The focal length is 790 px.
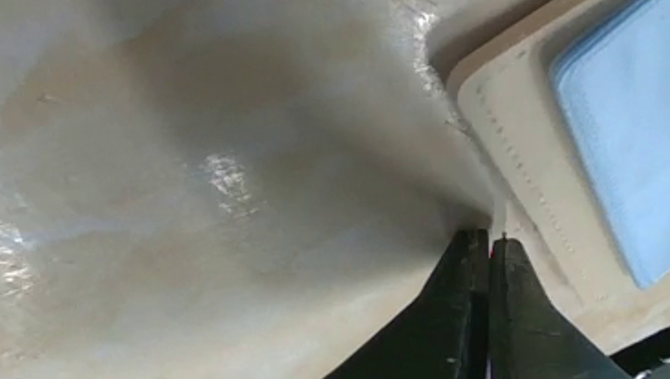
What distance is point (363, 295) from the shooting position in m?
0.150

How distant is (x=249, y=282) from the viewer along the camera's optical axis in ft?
0.431

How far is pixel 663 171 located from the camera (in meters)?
0.139

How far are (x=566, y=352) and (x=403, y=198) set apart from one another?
4.8 cm

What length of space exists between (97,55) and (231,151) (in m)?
0.023

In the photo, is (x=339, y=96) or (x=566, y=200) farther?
(x=566, y=200)

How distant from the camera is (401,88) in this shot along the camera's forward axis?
4.18 inches

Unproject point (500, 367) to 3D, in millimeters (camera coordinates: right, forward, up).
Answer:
(18, 85, -19)

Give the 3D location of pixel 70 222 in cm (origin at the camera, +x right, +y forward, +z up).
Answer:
(-3.2, 10.5, -0.4)

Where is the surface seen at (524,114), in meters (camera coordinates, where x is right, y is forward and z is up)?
(0.029, 0.117, 0.011)

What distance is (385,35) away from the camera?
0.097m

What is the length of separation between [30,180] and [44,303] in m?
0.026

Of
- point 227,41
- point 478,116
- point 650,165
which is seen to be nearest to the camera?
point 227,41

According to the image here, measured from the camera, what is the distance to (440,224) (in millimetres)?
139

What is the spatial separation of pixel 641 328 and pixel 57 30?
0.205 metres

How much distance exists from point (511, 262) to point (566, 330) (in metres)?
0.030

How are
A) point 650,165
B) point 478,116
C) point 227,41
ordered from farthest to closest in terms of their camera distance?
point 650,165 > point 478,116 > point 227,41

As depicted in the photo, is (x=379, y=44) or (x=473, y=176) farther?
(x=473, y=176)

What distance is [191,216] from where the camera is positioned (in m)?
0.113

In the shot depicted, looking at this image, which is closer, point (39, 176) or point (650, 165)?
point (39, 176)

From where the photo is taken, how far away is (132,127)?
9.6 cm

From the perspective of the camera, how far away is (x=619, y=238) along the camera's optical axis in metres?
0.157

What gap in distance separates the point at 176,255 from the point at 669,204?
0.093 meters
